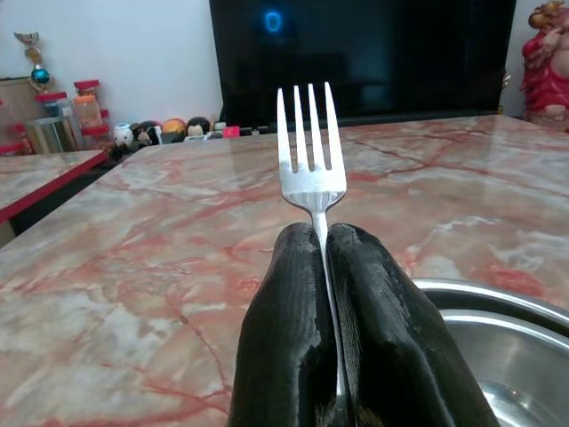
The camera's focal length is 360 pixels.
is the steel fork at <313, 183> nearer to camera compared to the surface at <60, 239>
Yes.

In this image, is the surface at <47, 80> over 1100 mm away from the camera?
Yes.

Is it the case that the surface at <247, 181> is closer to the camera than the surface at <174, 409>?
No.

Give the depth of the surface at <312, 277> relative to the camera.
~71 mm.

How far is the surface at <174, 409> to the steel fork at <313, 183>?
~175 mm.

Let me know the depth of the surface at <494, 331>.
~187 mm.

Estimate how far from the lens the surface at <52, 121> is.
~1295 mm.

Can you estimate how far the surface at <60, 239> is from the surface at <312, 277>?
~470 mm.

